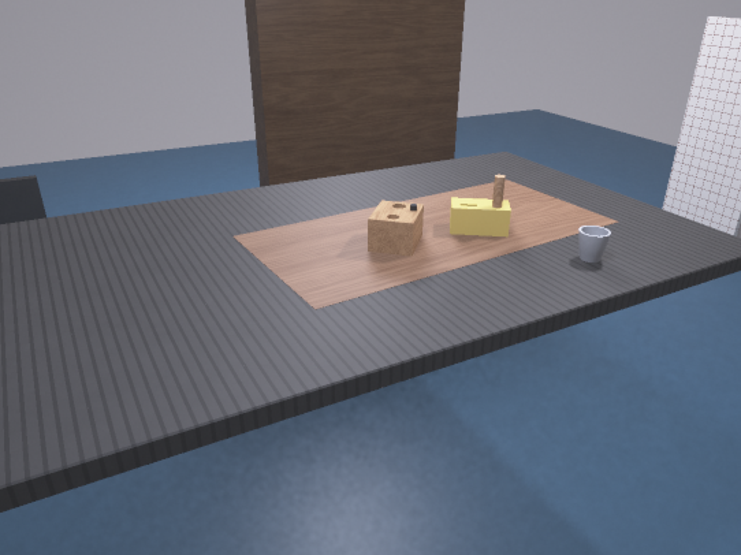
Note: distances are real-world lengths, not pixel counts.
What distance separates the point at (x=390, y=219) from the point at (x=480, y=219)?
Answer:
~6.9 in
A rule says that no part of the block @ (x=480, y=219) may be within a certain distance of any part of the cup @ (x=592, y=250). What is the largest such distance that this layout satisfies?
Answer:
~4.7 in
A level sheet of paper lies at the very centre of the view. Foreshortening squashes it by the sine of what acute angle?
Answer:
~26 deg
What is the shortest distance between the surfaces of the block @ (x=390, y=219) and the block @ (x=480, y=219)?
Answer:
~1.9 in
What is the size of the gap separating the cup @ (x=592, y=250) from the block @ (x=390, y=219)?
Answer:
~10.0 in
